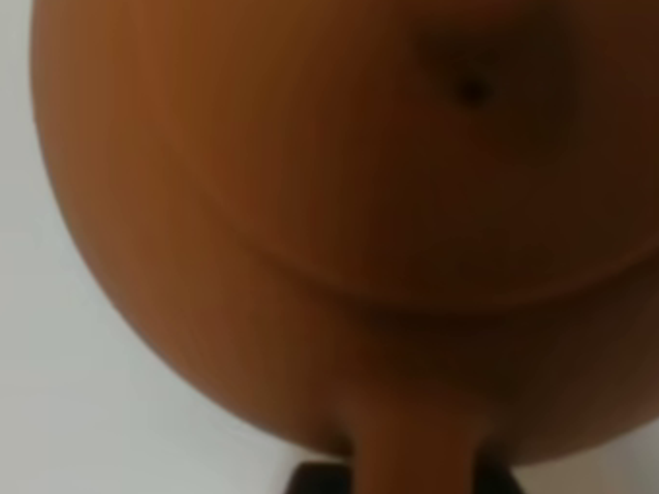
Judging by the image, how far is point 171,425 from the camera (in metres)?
0.355

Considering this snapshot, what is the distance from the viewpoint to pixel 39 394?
0.392 meters

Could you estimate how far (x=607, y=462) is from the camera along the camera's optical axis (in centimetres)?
26.5

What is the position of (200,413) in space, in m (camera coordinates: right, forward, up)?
(-0.037, 0.347, -0.048)

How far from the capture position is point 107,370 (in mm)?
370

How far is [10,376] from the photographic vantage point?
0.401 m

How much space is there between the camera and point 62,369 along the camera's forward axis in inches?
15.12

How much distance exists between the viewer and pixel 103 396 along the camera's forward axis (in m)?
0.373

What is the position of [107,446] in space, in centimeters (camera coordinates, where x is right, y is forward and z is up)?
(-6.9, 37.4, -6.2)

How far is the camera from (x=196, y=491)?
0.351 m

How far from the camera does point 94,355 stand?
374mm

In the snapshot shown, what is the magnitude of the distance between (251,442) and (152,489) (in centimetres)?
4.6

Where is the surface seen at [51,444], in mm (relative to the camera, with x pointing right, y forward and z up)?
(-90, 391, -64)
